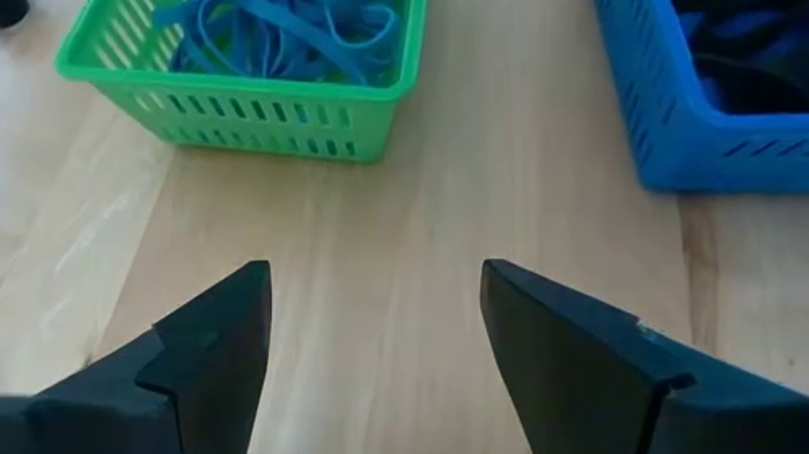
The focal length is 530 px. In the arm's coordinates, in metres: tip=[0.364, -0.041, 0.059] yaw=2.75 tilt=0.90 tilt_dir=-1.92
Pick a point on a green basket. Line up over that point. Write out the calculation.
Green basket: pixel (277, 116)
Where the gripper would land: (372, 370)
Gap right in the image ~ -0.027 m
Gap up in the image ~ 0.068 m
Image right, in the arm's axes = (cos(yaw), sin(yaw)) = (cos(2.75), sin(2.75)) = (-0.924, 0.382)
Image up, in the arm's axes = (-sin(yaw), cos(yaw)) = (-0.382, -0.924)
Move = gap right * image right + gap up * image up = -0.027 * (-0.924, 0.382) + 0.068 * (-0.382, -0.924) = (-0.001, -0.073) m
Goal = tip + move = (0.364, -0.041) + (-0.001, -0.073) = (0.363, -0.114) m
Length of the move = sqrt((-0.001)**2 + (-0.073)**2) = 0.073 m
Lined up before the move (within 0.02 m)? 0.073 >= 0.02, so no
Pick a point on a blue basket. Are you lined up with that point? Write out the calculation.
Blue basket: pixel (704, 148)
Where the gripper would land: (372, 370)
Gap right in the image ~ 0.094 m
Gap up in the image ~ 0.047 m
Image right, in the arm's axes = (cos(yaw), sin(yaw)) = (cos(2.75), sin(2.75)) = (-0.924, 0.382)
Image up, in the arm's axes = (-sin(yaw), cos(yaw)) = (-0.382, -0.924)
Move = gap right * image right + gap up * image up = 0.094 * (-0.924, 0.382) + 0.047 * (-0.382, -0.924) = (-0.105, -0.008) m
Goal = tip + move = (0.364, -0.041) + (-0.105, -0.008) = (0.259, -0.049) m
Length of the move = sqrt((-0.105)**2 + (-0.008)**2) = 0.105 m
Lined up (within 0.02 m)? 0.105 >= 0.02, so no
